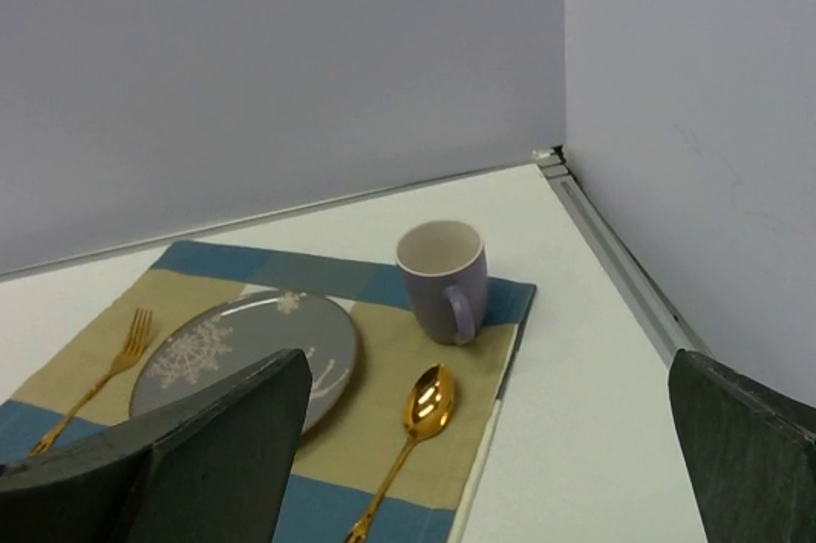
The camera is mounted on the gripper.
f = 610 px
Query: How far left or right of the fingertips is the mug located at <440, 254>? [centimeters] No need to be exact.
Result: left 4
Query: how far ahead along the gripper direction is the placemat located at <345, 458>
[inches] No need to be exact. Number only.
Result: 5
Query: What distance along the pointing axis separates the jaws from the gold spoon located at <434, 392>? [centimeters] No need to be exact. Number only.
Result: 18
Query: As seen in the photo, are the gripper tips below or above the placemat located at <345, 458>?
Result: Above
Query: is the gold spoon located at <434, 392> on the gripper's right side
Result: No
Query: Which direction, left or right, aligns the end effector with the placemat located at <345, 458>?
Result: left
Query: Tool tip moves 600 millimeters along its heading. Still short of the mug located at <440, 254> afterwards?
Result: No
